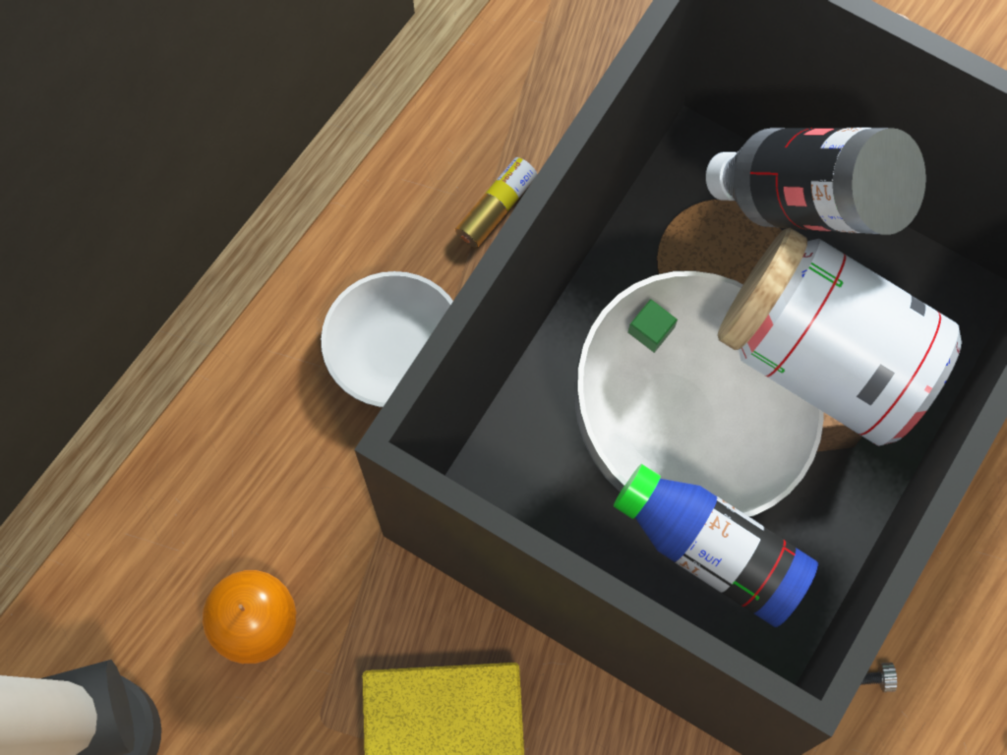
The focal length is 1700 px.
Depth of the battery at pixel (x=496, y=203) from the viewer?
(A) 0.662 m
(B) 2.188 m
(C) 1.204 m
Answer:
(C) 1.204 m
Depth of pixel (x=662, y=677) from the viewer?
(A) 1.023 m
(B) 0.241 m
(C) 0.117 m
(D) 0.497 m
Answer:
(A) 1.023 m
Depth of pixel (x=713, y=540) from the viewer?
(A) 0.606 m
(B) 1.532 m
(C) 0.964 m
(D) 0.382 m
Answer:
(C) 0.964 m
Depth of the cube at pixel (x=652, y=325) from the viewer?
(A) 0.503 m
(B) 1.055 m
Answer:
(B) 1.055 m
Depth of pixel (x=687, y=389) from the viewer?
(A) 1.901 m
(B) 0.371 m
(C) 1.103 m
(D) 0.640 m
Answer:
(C) 1.103 m
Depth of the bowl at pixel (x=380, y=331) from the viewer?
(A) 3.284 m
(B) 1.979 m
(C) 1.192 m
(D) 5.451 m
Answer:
(C) 1.192 m
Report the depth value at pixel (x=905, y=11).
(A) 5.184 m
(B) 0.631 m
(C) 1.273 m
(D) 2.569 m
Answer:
(C) 1.273 m
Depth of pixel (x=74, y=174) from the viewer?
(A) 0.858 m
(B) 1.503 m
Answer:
(B) 1.503 m
